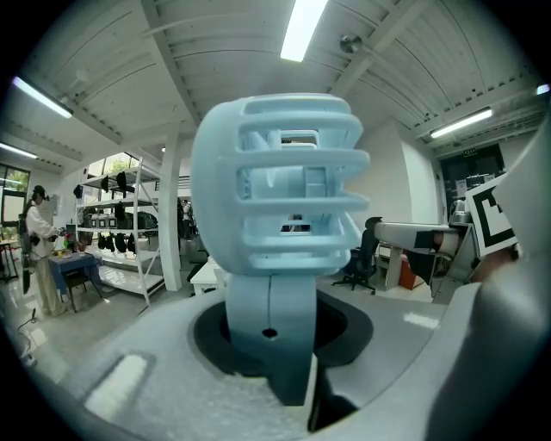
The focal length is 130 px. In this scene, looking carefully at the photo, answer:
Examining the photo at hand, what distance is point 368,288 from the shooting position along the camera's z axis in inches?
64.36

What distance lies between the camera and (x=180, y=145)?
1.776 metres

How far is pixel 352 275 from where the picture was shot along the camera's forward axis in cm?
179.2

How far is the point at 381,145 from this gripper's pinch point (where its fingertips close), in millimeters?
2996

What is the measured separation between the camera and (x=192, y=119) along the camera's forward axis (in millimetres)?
1499

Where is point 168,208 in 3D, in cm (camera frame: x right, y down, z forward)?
(-167.0, -11.5, 162.4)

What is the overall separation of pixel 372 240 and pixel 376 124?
2.162 metres

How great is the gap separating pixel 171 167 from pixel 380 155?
3.672 meters

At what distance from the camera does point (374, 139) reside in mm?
1996

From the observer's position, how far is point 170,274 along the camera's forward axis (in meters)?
1.603

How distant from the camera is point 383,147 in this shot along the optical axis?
186.6 cm

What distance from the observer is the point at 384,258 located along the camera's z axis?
159.1 centimetres

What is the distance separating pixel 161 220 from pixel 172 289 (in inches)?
45.13

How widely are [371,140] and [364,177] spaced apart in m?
0.793

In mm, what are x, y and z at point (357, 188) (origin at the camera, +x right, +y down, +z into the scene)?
(1795, -638, 2627)

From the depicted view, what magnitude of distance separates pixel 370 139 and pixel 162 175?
3872 millimetres

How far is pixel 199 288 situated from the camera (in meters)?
0.717

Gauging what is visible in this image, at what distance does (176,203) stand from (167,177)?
457 millimetres

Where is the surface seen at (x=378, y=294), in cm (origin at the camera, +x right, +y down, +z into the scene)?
(147.4, 114.7, 145.4)
